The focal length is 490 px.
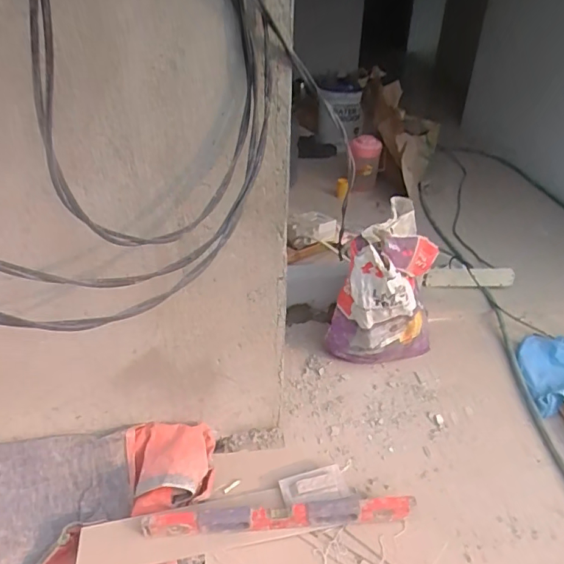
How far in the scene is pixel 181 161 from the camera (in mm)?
868

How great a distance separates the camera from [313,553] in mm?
1043

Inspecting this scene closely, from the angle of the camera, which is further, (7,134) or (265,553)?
(265,553)

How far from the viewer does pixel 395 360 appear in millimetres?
1537

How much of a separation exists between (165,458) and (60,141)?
2.335 feet

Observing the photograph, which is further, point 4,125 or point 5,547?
point 5,547

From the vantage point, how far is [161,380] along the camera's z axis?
114.9cm

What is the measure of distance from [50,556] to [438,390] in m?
1.065

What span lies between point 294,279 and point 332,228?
35.2 centimetres

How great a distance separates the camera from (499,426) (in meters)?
1.310

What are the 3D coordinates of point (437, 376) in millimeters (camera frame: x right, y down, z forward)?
(471, 285, 1481)

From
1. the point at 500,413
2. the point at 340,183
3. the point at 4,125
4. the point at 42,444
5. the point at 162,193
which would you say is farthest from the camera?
the point at 340,183

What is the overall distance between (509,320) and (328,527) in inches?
40.21

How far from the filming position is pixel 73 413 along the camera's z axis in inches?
46.03

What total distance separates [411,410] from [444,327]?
426mm

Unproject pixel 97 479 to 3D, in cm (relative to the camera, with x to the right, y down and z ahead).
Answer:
(-43.8, 47.0, 116.4)

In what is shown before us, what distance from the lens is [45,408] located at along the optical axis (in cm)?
115.4

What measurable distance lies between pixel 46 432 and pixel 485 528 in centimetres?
104.7

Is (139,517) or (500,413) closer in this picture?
(139,517)

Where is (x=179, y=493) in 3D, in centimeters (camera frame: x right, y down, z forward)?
(-23.1, 47.7, 110.4)

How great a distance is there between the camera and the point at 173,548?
1040 mm

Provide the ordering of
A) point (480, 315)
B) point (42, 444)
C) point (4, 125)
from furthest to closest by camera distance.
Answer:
1. point (480, 315)
2. point (42, 444)
3. point (4, 125)
